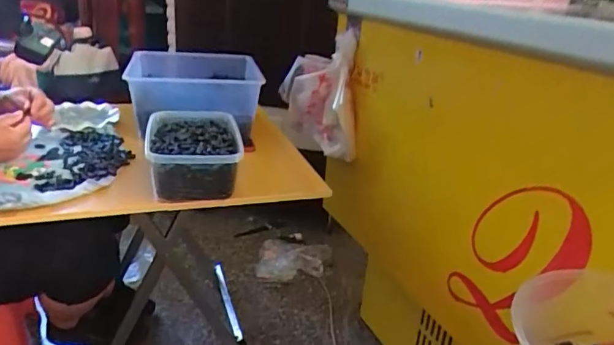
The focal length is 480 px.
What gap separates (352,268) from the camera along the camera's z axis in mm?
1520

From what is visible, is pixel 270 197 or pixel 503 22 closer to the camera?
pixel 270 197

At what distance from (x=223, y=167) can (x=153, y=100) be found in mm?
291

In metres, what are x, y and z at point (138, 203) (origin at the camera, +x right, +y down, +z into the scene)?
(-0.284, 0.052, 0.804)

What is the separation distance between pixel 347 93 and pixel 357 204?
0.508 meters

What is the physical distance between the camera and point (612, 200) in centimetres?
113.6

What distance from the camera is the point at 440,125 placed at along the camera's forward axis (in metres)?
1.159

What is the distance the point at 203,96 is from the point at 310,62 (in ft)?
0.834

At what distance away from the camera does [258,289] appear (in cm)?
141.8

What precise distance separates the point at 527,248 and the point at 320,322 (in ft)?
2.391

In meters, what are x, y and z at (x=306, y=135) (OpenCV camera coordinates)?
(-0.002, -0.091, 1.175)

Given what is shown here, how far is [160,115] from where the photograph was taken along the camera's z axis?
3.081 ft

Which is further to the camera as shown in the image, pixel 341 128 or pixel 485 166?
pixel 485 166

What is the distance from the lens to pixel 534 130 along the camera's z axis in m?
1.116

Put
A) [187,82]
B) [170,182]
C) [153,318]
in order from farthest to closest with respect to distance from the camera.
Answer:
[153,318] > [187,82] > [170,182]

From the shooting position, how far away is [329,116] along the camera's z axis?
1066 mm

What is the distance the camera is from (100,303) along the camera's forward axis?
1.135m

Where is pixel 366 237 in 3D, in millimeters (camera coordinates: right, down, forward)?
(184, 203, 1483)

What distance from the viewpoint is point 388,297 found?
1.394 meters

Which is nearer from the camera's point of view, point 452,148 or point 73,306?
point 73,306

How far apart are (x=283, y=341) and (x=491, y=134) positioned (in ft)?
2.434

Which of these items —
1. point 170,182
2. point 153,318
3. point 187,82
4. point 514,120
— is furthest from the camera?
point 153,318

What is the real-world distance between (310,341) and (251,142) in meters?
0.555
